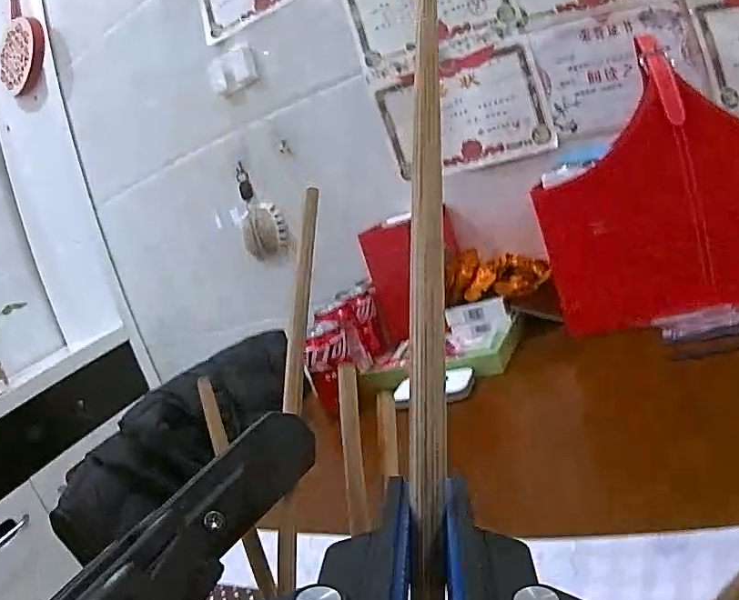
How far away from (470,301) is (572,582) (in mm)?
562

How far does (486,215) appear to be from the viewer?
92.7 centimetres

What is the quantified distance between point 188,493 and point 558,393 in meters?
0.525

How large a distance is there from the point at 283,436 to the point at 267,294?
1052 mm

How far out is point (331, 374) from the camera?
0.726 meters

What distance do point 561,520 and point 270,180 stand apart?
881mm

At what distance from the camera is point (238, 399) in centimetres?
81.7

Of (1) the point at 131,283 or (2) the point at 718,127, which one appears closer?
(2) the point at 718,127

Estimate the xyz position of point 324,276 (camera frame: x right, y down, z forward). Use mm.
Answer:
(-88, -46, 1103)

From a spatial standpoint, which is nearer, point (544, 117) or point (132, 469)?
point (132, 469)

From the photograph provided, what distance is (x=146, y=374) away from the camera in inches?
55.31

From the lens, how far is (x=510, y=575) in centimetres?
8.1

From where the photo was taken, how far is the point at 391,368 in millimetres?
772

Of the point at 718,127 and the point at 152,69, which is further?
the point at 152,69

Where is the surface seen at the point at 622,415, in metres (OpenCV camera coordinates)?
(0.239, 0.108, 0.487)

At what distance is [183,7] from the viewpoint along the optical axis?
1.047 metres

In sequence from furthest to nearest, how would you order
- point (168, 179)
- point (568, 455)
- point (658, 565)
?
point (168, 179)
point (568, 455)
point (658, 565)

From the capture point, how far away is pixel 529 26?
795 millimetres

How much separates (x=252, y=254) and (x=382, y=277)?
15.46 inches

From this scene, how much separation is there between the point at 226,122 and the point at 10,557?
1.036m

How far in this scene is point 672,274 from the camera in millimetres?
636

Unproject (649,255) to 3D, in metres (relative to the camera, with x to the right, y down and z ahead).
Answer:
(0.349, -0.063, 0.644)

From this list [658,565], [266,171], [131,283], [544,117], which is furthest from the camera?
[131,283]
